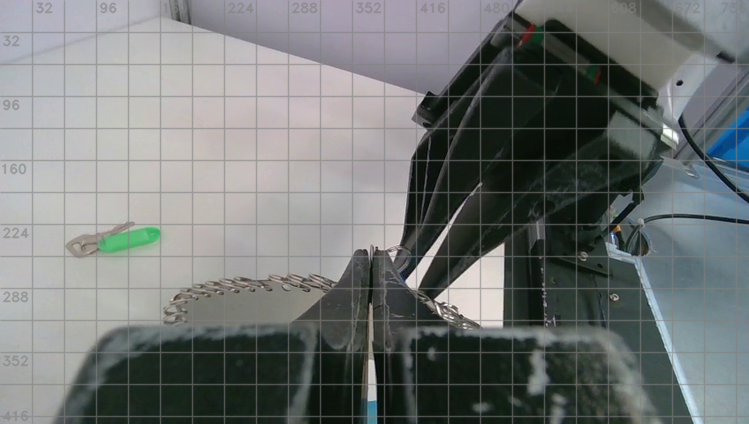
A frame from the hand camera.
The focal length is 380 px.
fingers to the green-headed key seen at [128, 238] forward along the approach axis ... 0.117m
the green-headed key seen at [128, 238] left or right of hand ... Left
